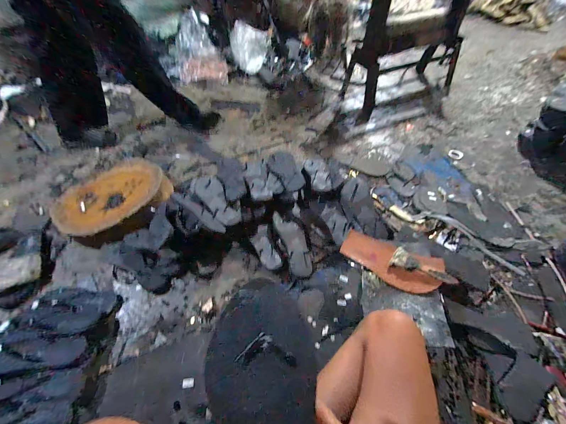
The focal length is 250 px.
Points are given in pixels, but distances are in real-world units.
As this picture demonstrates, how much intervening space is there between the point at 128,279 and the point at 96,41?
1.409 meters

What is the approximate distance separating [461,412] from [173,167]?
1.156 m

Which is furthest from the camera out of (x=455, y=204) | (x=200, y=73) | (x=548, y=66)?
(x=548, y=66)

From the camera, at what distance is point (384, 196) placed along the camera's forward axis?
3.081 ft

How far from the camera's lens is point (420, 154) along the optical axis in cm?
107.7

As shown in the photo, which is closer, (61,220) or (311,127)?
(61,220)

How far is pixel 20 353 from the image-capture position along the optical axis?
0.542 meters

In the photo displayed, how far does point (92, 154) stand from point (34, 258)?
0.546m

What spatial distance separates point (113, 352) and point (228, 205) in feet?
1.570

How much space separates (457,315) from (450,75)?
4.885ft

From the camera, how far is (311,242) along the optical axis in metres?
0.793

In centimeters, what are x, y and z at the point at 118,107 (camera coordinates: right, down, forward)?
(-84.4, -53.8, 126.6)

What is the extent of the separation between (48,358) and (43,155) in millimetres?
1003

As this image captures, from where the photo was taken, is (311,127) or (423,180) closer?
(423,180)

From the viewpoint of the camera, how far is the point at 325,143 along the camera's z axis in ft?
3.818

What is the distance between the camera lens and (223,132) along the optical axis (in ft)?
3.931

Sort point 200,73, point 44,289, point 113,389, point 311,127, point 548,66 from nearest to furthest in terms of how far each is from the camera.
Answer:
point 113,389 → point 44,289 → point 311,127 → point 200,73 → point 548,66

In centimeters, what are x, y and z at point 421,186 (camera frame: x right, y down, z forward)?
(54.4, -10.0, 96.8)

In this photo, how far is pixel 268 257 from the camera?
2.485ft

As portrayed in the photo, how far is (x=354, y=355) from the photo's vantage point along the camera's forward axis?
0.466 meters

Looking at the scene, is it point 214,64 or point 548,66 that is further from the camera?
point 548,66

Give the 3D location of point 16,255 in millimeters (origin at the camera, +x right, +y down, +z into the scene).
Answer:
(-855, 141, 791)

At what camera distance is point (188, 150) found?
3.705ft
